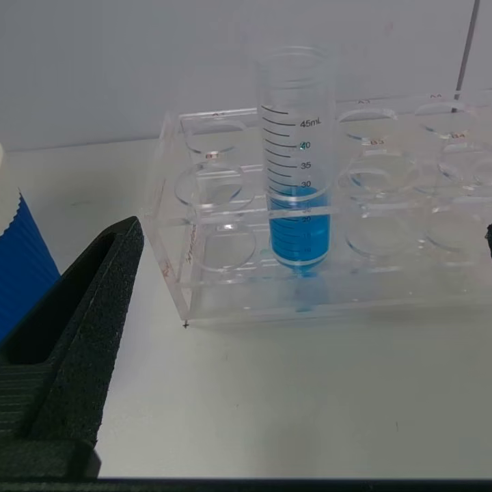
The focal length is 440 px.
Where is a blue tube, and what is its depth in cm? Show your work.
Location: (297, 171)
Edge pixels: (264, 162), (334, 156)
Size in the image = sqrt((334 - 264)**2 + (162 - 156)**2) = 70 px
Physical size ~ 2.7 cm
Distance from the camera = focal length * physical size / size in the image = 440 * 2.7 / 70 = 17.0 cm
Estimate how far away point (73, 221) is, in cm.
32.4
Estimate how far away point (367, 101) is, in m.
0.302
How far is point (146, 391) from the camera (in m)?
0.220
